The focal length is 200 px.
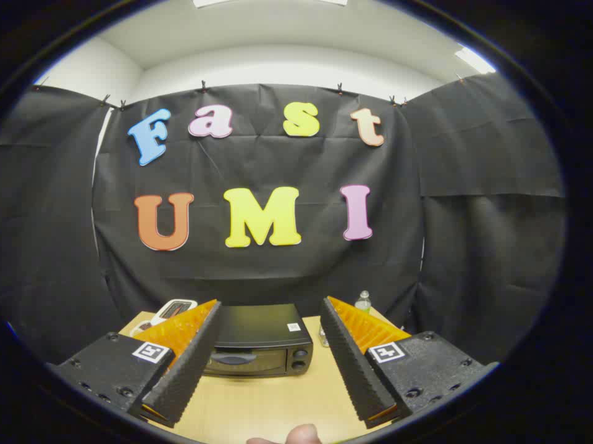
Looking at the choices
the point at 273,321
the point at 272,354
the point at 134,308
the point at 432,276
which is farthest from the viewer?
the point at 432,276

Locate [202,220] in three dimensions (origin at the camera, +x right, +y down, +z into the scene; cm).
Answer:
(-41.2, -0.9, 81.3)

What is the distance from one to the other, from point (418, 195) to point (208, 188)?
3.731ft

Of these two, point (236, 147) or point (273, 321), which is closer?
point (273, 321)

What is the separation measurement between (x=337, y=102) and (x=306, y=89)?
201 mm

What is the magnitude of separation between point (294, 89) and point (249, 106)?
30.7 cm

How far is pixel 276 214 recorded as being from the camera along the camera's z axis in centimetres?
88.3

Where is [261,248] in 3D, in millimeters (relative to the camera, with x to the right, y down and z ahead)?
(-152, 136, 862)

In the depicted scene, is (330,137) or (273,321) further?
(330,137)

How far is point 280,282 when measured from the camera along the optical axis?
2.840ft

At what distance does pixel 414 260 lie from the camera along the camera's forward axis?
0.982m

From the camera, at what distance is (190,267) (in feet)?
2.575

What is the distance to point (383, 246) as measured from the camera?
978 millimetres

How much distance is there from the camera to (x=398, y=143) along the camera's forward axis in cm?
99.6

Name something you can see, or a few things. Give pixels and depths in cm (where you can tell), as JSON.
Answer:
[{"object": "light wooden table", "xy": [269, 401]}, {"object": "black toaster oven", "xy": [260, 345], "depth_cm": 36.5}, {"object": "clear water bottle", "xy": [363, 301]}, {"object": "person", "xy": [302, 435]}]

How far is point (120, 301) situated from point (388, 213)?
1563 millimetres

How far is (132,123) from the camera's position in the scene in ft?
2.299

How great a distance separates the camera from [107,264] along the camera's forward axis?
2.116 ft
